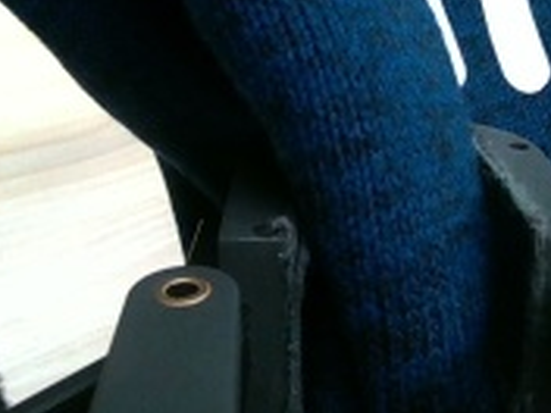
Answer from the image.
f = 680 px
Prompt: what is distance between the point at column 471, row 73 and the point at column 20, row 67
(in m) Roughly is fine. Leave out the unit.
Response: 0.30

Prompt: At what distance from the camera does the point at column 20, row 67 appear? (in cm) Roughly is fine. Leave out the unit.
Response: 37

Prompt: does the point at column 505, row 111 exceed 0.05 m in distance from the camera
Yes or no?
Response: Yes.

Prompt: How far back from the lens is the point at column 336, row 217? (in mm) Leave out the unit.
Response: 80

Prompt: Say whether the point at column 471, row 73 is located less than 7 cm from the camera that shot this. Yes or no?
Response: No.

